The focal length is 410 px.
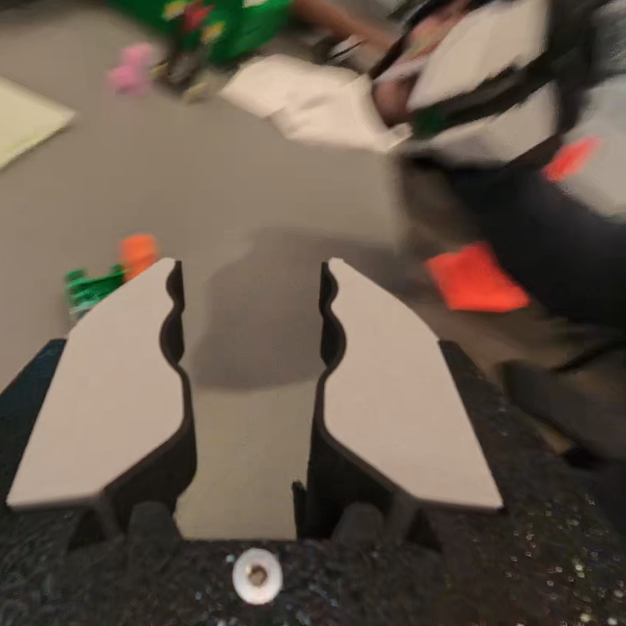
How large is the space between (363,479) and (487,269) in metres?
1.762

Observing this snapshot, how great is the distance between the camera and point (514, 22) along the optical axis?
0.599ft

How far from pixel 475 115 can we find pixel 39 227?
0.233 m

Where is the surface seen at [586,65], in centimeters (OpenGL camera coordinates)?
(14.1, 13.2, -23.4)

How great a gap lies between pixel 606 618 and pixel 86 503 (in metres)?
0.069

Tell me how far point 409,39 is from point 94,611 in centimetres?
25.7

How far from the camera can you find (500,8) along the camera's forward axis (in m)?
0.176

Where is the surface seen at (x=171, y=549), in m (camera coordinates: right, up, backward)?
(-0.018, -0.030, -0.051)

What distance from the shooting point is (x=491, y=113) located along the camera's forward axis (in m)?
0.186

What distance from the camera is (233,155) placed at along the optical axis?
380mm

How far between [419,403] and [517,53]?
0.599ft

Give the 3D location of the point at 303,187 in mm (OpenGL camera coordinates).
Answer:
(-13, 128, -410)

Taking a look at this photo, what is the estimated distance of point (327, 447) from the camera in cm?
7.4

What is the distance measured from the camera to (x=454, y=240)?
6.403 feet

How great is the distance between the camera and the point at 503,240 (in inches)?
13.92

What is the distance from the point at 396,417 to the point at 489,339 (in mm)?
1852

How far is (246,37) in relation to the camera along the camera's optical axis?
49.0cm

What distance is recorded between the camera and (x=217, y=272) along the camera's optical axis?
0.895ft
